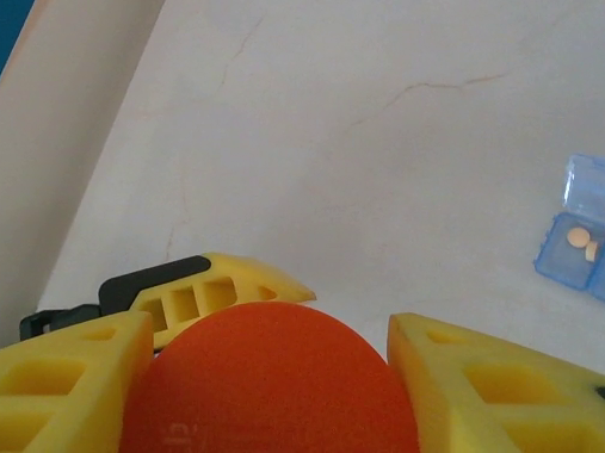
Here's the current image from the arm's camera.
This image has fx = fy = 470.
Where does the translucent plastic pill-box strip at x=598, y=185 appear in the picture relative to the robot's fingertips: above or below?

above

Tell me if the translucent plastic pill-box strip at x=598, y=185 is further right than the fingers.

yes

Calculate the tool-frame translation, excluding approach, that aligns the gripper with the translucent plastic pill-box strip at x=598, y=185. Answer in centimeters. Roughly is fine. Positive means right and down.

19, 6

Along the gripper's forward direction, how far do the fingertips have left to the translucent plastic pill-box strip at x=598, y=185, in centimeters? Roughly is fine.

17

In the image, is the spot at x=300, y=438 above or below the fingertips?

below

